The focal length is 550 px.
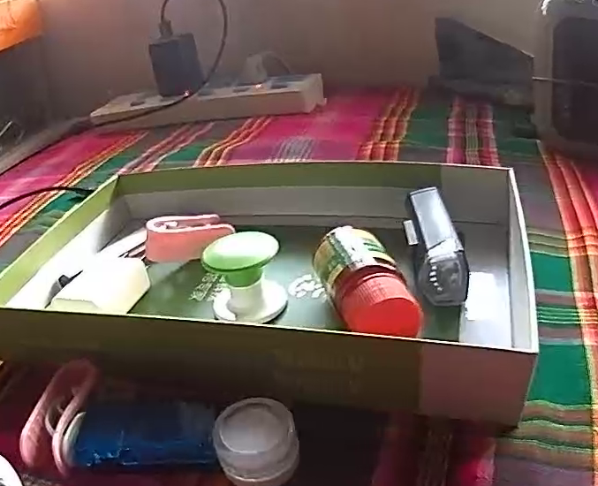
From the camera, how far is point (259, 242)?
0.239 meters

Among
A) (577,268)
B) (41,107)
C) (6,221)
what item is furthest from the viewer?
(41,107)

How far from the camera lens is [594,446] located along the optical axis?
16.0 centimetres

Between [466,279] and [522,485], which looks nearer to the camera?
[522,485]

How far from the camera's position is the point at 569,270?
25.5 cm

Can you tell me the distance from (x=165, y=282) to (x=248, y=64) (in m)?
0.366

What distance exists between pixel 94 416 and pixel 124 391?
0.025m

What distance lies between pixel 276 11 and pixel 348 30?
0.086m

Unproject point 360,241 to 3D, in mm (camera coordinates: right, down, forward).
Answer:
(26, -1, 228)

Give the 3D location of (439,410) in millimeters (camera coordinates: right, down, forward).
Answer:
(49, 57, 178)

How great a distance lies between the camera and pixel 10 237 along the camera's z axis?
38.0cm

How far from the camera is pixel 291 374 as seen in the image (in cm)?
18.7

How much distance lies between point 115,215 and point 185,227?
0.075 metres

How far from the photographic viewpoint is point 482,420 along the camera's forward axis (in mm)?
176

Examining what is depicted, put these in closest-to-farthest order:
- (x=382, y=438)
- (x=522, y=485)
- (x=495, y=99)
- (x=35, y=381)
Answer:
(x=522, y=485), (x=382, y=438), (x=35, y=381), (x=495, y=99)

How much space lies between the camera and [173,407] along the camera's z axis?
0.598 ft

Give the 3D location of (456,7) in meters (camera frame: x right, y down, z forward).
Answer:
(0.164, -0.262, 0.535)

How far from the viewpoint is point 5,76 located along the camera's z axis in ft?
2.080

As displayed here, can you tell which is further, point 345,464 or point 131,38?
point 131,38

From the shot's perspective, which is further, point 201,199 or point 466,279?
point 201,199

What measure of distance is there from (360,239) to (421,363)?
7.4 cm

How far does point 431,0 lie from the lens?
0.540m

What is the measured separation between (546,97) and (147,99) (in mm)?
419
